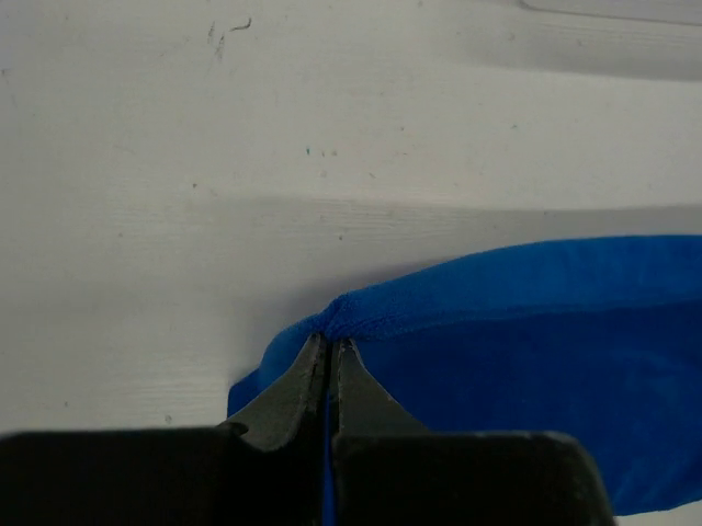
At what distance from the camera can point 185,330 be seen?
10.91 inches

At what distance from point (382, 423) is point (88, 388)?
0.264 m

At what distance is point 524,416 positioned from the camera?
11.37 inches

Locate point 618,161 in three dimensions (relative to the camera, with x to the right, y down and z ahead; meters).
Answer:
(0.211, -0.085, 0.343)

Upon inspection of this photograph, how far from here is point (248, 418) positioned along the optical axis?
77 millimetres

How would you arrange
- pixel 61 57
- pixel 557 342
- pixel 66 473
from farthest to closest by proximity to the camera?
pixel 557 342 > pixel 61 57 > pixel 66 473

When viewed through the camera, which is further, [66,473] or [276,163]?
[276,163]

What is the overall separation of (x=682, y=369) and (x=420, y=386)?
0.218 metres

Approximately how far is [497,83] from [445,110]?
1.85 inches

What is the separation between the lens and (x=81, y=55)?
0.846ft

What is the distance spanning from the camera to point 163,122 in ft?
0.884

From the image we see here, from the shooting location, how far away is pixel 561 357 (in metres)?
0.306

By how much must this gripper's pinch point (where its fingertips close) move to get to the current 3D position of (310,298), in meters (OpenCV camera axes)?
(-0.024, -0.002, 0.146)

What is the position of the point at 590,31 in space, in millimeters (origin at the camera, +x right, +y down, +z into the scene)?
(183, -185, 332)

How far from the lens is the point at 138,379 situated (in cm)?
27.2

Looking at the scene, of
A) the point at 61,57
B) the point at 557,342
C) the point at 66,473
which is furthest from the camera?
the point at 557,342

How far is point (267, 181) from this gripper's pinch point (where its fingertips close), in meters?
0.167

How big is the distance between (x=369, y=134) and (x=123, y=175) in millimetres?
162

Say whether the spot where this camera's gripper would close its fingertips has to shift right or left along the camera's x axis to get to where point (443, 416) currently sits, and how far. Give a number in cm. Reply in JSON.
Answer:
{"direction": "right", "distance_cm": 6.3}

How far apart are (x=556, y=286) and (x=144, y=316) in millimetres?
284

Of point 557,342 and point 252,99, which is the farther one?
point 557,342

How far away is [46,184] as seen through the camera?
25.7 cm

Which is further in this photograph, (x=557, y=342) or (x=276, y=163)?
(x=557, y=342)

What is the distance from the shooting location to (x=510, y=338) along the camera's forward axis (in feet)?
0.983

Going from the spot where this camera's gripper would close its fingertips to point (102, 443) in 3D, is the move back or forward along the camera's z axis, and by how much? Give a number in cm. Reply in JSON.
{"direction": "back", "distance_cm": 11.6}

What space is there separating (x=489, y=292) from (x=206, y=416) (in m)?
0.210

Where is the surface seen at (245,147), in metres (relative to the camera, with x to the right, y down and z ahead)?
(-0.074, -0.079, 0.281)
